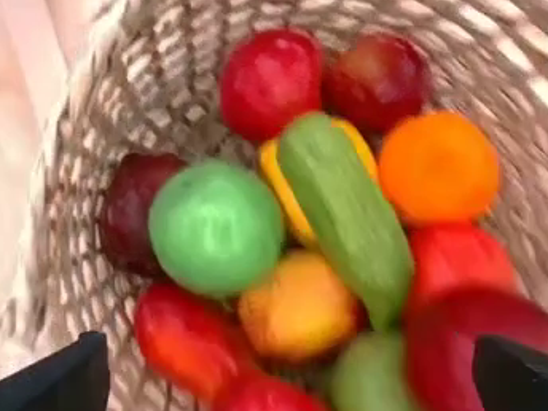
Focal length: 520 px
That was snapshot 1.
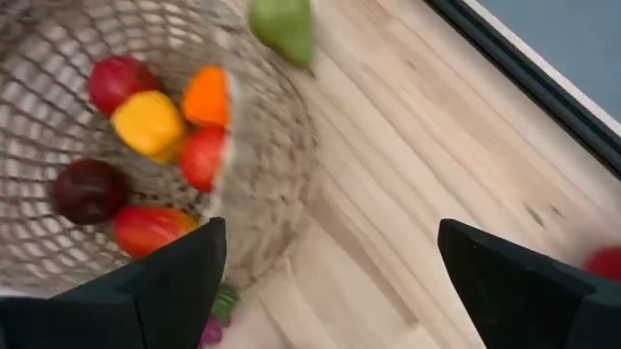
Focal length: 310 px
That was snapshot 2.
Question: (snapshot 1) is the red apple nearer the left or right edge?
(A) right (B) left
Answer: A

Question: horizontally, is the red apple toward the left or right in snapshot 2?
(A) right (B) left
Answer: B

